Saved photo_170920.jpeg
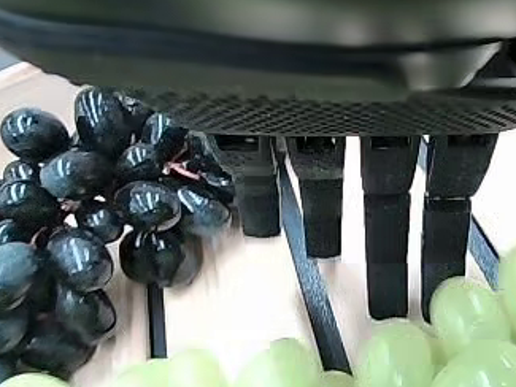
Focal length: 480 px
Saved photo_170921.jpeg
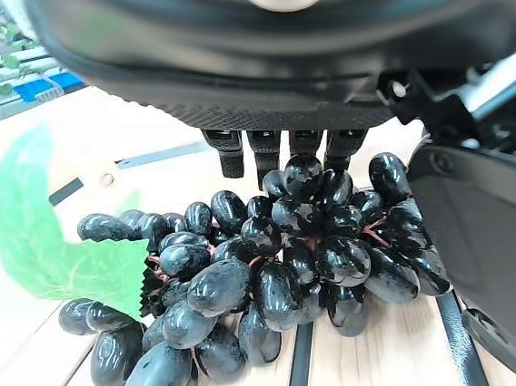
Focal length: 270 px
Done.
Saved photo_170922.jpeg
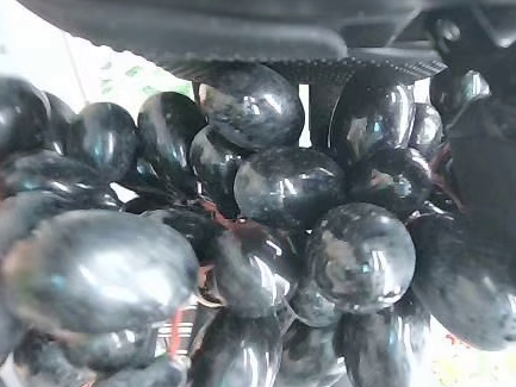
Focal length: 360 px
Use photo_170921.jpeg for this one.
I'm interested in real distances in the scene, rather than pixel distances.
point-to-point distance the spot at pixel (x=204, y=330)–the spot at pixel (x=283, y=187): 3.1 inches.
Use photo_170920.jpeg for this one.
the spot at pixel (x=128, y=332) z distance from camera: 8.4 inches.
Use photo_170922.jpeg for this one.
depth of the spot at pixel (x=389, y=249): 2.7 inches.
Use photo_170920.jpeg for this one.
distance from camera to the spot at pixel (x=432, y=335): 5.2 inches.
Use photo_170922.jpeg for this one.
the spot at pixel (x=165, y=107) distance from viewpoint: 3.7 inches.
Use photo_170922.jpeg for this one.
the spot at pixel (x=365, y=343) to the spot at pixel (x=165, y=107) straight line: 3.0 inches.
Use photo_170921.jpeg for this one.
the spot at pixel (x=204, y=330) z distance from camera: 3.9 inches.
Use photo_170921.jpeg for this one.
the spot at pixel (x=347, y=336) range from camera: 4.5 inches.
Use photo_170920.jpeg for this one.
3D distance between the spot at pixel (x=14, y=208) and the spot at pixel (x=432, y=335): 7.0 inches.
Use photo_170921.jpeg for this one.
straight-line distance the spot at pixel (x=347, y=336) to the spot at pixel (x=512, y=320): 2.4 inches.
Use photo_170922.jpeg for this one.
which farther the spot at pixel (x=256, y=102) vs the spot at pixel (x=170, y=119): The spot at pixel (x=170, y=119).
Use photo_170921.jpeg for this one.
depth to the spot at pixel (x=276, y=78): 2.3 inches.
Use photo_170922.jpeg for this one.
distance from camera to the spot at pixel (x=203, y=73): 2.9 inches.
